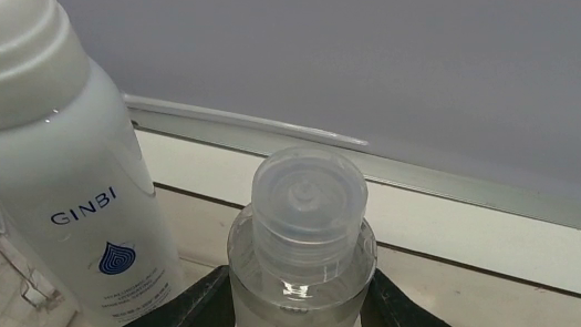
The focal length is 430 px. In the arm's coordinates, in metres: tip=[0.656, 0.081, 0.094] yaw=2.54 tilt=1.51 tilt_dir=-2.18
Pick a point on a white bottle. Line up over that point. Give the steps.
White bottle: at (58, 175)
Where the gripper would land: (299, 276)
Gap right in the image ≈ -0.059 m
Gap up in the image ≈ -0.008 m (measured parallel to the ground, though from here the point appears above the landing spot)
Image right, in the arm's axes = (cos(yaw), sin(yaw)) = (cos(2.54), sin(2.54)) = (-0.824, 0.566)
Image up, in the arm's axes = (-sin(yaw), cos(yaw)) = (-0.566, -0.824)
Move = gap right × image right + gap up × image up = -0.059 × (-0.824, 0.566) + (-0.008) × (-0.566, -0.824) = (0.053, -0.027) m
Target = tip + move = (0.656, 0.081) + (0.053, -0.027) = (0.709, 0.054) m
Distance to move = √(0.053² + (-0.027)²) = 0.059 m
Lined up to begin with (within 0.02 m)? 0.059 ≥ 0.02, so no
